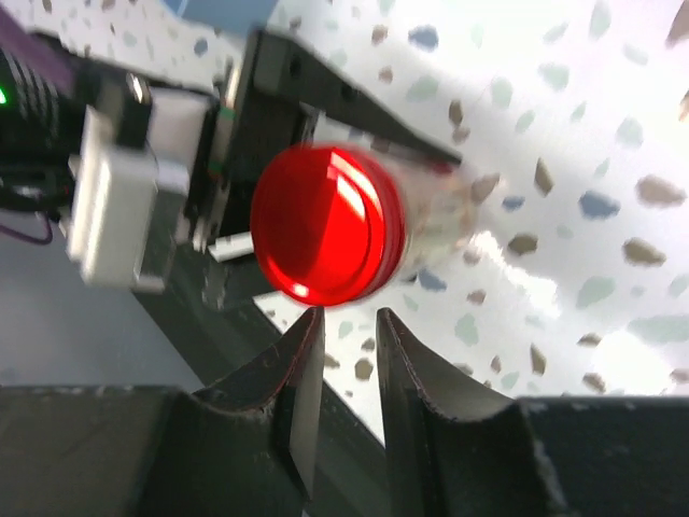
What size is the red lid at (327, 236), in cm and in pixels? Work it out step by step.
True size ~ 5.9 cm
Endpoints: (327, 147), (327, 305)
Apparent size = 305 - 147 = 158 px
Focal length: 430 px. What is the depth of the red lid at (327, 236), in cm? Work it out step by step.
Distance = focal length * true size / apparent size = 430 * 5.9 / 158 = 16.1 cm
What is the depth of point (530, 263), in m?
0.241
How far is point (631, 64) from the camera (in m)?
0.200
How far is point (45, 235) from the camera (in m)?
0.492
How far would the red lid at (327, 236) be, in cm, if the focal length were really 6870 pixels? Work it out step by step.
Distance = focal length * true size / apparent size = 6870 * 5.9 / 158 = 256.5 cm
